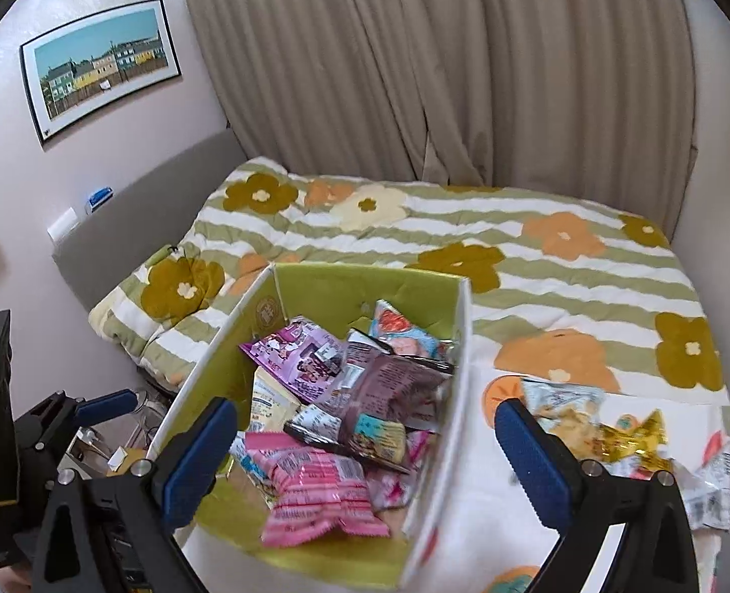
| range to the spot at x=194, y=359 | 69 cm |
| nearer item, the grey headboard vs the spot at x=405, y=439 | the spot at x=405, y=439 |
